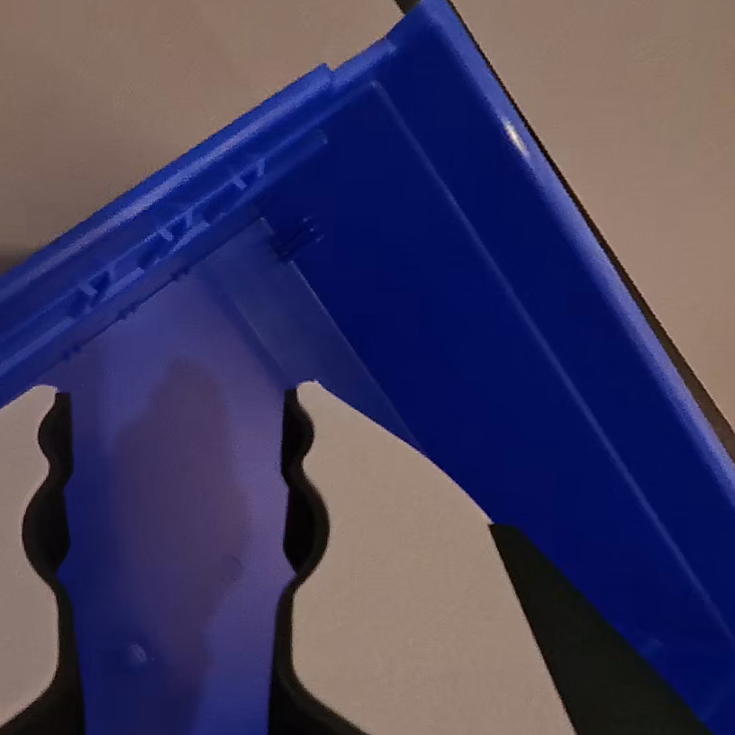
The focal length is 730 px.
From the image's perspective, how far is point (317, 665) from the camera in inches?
2.90

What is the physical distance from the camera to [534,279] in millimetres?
207

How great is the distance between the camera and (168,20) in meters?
0.256

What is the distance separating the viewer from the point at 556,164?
0.337m

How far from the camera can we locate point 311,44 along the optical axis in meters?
0.284

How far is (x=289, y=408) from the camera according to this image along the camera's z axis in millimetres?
121

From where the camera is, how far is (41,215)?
0.224 m

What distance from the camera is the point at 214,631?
233mm
